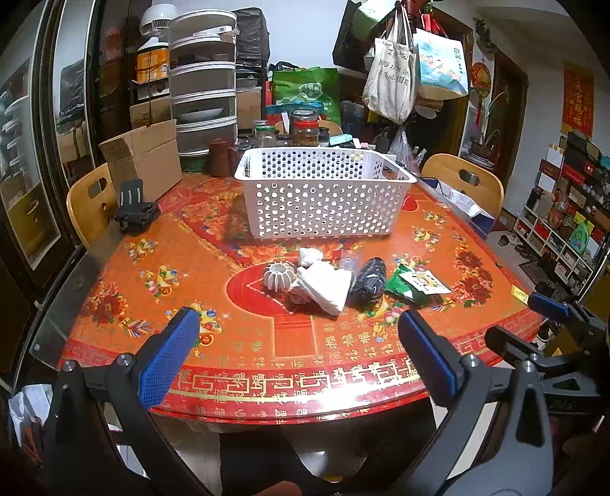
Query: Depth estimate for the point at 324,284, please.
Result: around 284 mm
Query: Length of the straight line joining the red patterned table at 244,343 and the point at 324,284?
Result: around 121 mm
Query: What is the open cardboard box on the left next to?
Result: It is next to the stack of clear plastic drawers.
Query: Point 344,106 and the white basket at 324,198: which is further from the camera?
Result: point 344,106
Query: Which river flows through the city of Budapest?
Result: The Danube flows through Budapest.
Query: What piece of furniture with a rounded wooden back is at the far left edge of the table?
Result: Chair
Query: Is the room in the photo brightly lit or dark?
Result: Brightly lit
